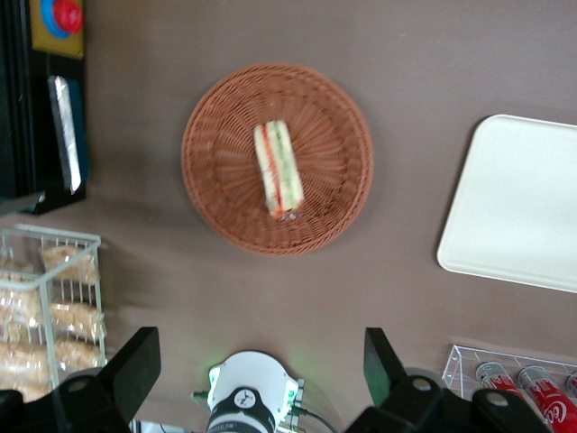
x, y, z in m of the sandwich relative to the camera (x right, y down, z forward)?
[-0.019, -0.074, 0.497]
